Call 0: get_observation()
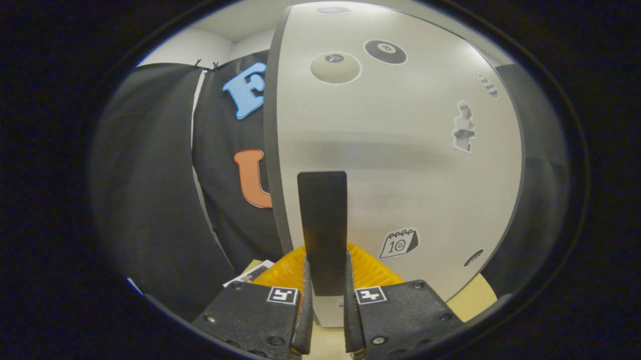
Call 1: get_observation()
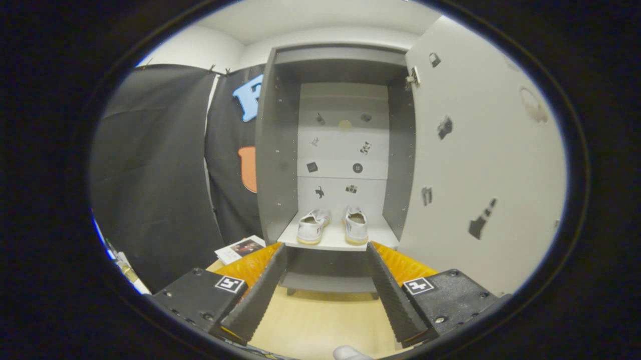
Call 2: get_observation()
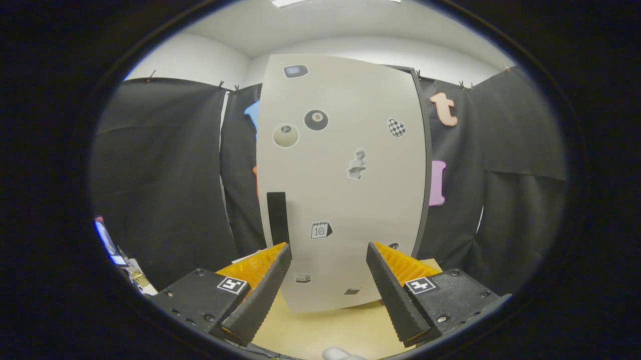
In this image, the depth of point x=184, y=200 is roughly 72.4 cm.
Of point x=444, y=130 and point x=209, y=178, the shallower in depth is point x=444, y=130.
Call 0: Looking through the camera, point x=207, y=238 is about 65.5 cm away.
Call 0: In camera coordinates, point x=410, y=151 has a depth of 13.6 cm.
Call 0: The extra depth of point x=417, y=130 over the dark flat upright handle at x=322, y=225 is 2.1 cm.
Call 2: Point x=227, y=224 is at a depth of 95.0 cm.
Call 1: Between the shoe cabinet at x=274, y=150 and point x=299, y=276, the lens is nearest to the shoe cabinet at x=274, y=150.
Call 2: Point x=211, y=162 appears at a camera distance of 89.0 cm.
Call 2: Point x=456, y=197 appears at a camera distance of 78.8 cm.
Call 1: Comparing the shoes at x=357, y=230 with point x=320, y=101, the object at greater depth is point x=320, y=101.
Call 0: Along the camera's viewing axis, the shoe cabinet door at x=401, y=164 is 14.0 cm out.
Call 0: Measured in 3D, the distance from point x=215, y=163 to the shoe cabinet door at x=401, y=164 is 84.4 cm.
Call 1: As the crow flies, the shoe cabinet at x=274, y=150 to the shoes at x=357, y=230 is 32.9 cm.
